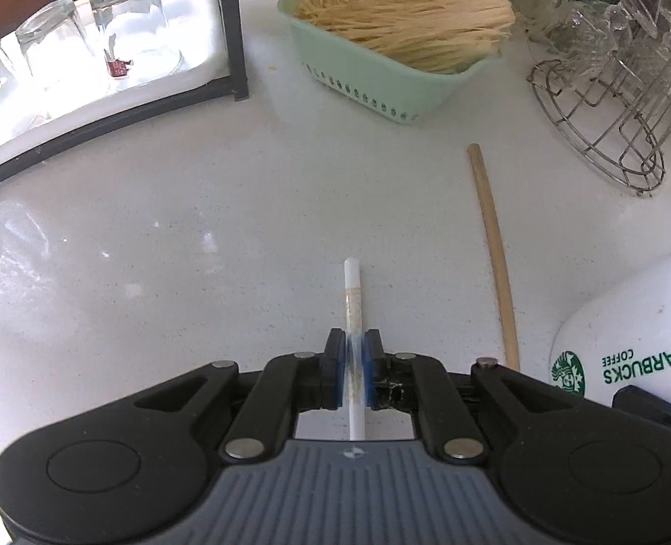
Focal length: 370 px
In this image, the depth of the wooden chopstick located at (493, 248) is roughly 20.3 cm.
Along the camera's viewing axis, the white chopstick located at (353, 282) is 18.5 cm out.
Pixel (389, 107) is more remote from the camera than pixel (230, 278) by 2.8 cm.
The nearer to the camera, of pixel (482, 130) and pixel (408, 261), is pixel (408, 261).
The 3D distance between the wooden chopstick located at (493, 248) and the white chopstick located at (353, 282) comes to 8.7 cm.
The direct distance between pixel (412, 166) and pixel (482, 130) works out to 7.2 cm.
